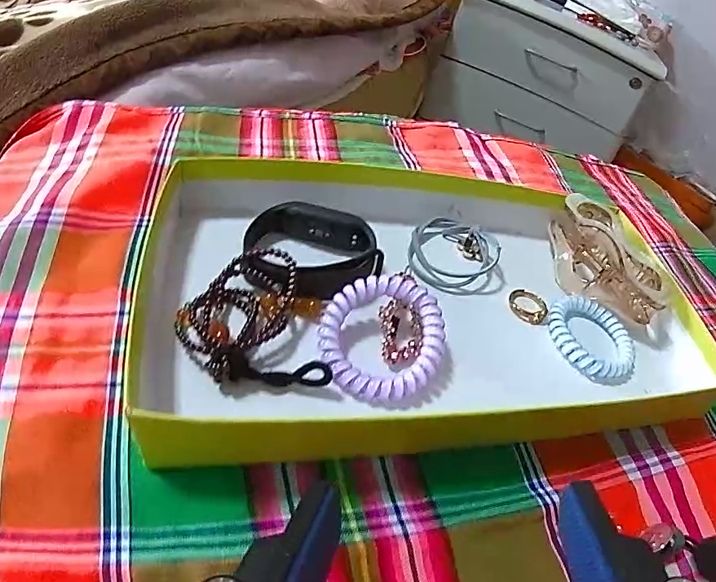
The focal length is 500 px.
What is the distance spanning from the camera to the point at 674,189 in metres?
1.022

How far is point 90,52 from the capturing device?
1.334 ft

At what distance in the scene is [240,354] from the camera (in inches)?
7.41

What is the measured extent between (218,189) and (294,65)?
1.277 feet

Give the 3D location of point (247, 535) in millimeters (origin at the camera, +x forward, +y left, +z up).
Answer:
(147, 39, -78)

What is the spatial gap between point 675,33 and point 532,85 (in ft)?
1.963

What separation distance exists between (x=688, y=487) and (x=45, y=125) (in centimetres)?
45.2

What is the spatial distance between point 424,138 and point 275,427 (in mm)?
278

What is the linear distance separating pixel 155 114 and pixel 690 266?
1.388 feet

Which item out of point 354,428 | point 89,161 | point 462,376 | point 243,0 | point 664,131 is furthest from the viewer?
point 664,131

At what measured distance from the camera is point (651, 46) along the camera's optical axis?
0.888m

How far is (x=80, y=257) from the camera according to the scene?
219mm

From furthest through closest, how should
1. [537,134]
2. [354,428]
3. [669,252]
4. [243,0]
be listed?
[537,134]
[243,0]
[669,252]
[354,428]

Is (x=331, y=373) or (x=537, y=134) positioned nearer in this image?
(x=331, y=373)

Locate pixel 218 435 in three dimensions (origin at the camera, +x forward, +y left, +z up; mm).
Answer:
(147, 44, -43)

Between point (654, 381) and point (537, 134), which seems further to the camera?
point (537, 134)

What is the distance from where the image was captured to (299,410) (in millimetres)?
185

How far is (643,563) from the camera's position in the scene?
72mm

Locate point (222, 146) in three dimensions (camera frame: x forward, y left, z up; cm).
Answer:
(30.7, 8.9, 9.4)

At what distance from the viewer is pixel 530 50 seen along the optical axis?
2.643 ft

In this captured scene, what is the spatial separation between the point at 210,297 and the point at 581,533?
0.550ft

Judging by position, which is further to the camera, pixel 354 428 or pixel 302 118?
pixel 302 118

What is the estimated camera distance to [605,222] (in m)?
0.284
